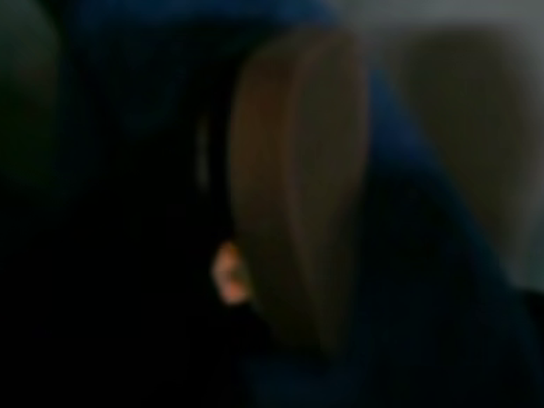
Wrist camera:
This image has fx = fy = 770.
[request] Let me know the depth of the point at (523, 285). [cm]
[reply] 13.9cm
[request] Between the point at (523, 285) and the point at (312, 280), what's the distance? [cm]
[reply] 6.4cm
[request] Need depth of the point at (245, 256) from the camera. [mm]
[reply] 89mm
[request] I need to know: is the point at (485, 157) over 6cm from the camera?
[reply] yes
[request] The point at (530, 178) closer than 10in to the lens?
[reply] yes
